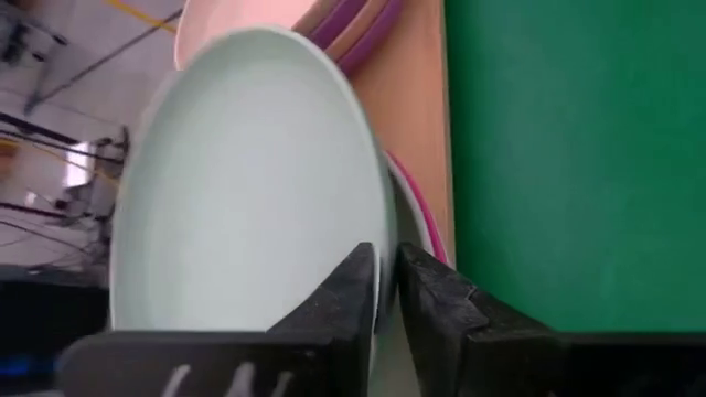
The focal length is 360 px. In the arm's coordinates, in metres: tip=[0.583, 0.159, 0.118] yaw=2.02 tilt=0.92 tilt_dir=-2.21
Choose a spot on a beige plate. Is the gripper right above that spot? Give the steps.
Beige plate: pixel (361, 22)
Going straight down, the gripper lands at: (388, 264)
Offset right in the image ≈ -0.021 m
Offset up in the image ≈ 0.145 m
Image right, in the arm's axes = (cos(yaw), sin(yaw)) = (cos(2.02), sin(2.02)) = (-0.434, 0.901)
Image up, in the arm's axes = (-sin(yaw), cos(yaw)) = (-0.901, -0.434)
Move = offset right · image right + offset up · image up = -0.021 · (-0.434, 0.901) + 0.145 · (-0.901, -0.434) = (-0.122, -0.082) m
Goal = tip + move = (0.583, 0.159) + (-0.122, -0.082) = (0.461, 0.077) m
Distance to move = √((-0.122)² + (-0.082)²) = 0.147 m
Lined up (within 0.02 m)? 0.147 ≥ 0.02, so no
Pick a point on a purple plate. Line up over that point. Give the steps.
Purple plate: pixel (351, 60)
Going straight down, the gripper lands at: (388, 264)
Offset right in the image ≈ -0.035 m
Offset up in the image ≈ 0.135 m
Image right, in the arm's axes = (cos(yaw), sin(yaw)) = (cos(2.02), sin(2.02)) = (-0.434, 0.901)
Image up, in the arm's axes = (-sin(yaw), cos(yaw)) = (-0.901, -0.434)
Move = offset right · image right + offset up · image up = -0.035 · (-0.434, 0.901) + 0.135 · (-0.901, -0.434) = (-0.106, -0.090) m
Goal = tip + move = (0.583, 0.159) + (-0.106, -0.090) = (0.477, 0.069) m
Distance to move = √((-0.106)² + (-0.090)²) = 0.139 m
Lined up to begin with (within 0.02 m)? 0.139 ≥ 0.02, so no
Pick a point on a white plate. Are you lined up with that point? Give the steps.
White plate: pixel (256, 194)
Going straight down, the gripper lands at: (388, 264)
Offset right in the image ≈ -0.079 m
Offset up in the image ≈ 0.049 m
Image right, in the arm's axes = (cos(yaw), sin(yaw)) = (cos(2.02), sin(2.02)) = (-0.434, 0.901)
Image up, in the arm's axes = (-sin(yaw), cos(yaw)) = (-0.901, -0.434)
Move = offset right · image right + offset up · image up = -0.079 · (-0.434, 0.901) + 0.049 · (-0.901, -0.434) = (-0.010, -0.092) m
Goal = tip + move = (0.583, 0.159) + (-0.010, -0.092) = (0.573, 0.067) m
Distance to move = √((-0.010)² + (-0.092)²) = 0.093 m
Lined up (within 0.02 m)? 0.093 ≥ 0.02, so no
